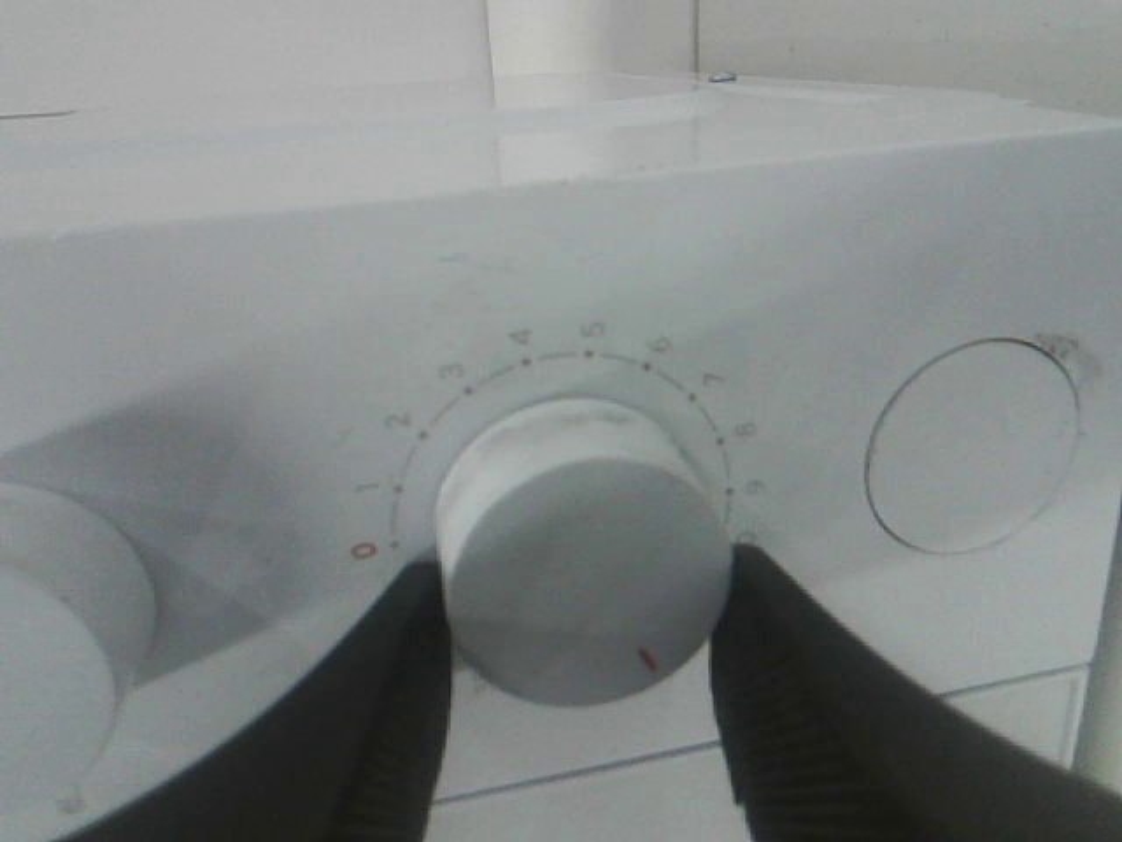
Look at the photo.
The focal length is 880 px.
A grasp on the white numbered dial requires a jaw opening of about 3.5 centimeters.
Looking at the white numbered dial and the round button, the one further back is the round button.
